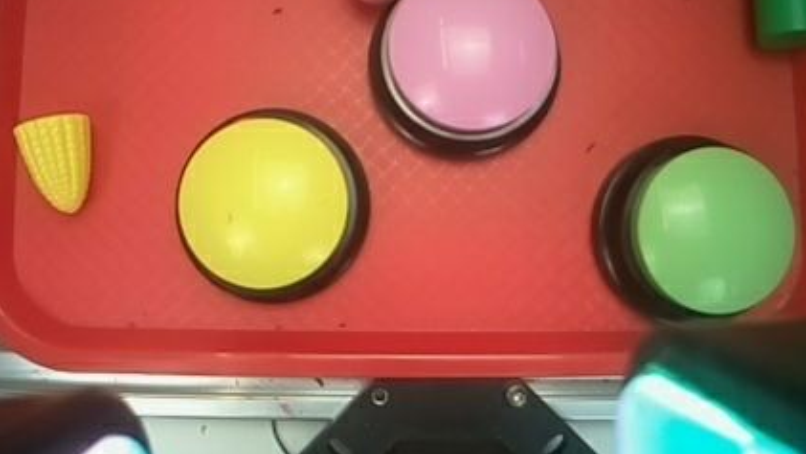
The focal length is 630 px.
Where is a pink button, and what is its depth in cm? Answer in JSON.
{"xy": [470, 54], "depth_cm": 26.0}
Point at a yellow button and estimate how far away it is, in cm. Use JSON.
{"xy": [272, 207], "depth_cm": 25.1}
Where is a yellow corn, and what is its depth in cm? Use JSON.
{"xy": [54, 158], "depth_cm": 26.5}
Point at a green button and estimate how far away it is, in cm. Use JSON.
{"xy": [709, 225], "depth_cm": 25.6}
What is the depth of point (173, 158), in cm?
28.9
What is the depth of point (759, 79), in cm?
29.8
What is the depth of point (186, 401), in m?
0.285
